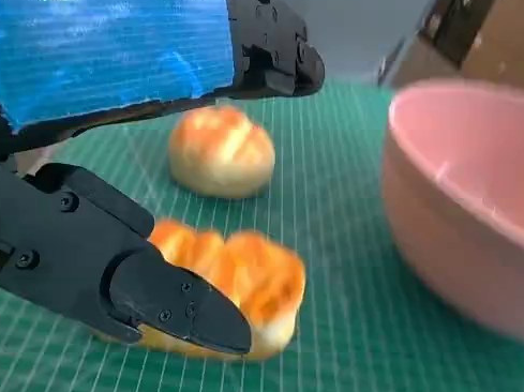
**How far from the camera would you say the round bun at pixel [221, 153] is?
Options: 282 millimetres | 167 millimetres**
282 millimetres

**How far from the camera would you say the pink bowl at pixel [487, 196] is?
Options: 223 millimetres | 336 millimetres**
336 millimetres

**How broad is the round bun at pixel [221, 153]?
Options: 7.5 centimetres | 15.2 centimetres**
7.5 centimetres

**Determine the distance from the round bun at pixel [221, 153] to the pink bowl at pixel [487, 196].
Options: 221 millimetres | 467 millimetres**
221 millimetres

